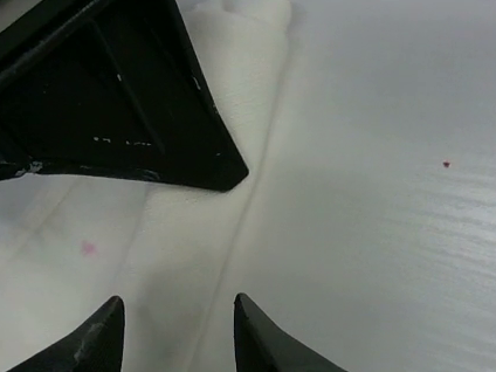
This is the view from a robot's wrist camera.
Q: lateral offset of the white cloth near 100,239 from the end effector's fingertips. Give it in centimeters. Answer: Left: 3.6 centimeters.
Depth reading at the white cloth near 100,239? Give it in centimeters. Answer: 21.5 centimeters.
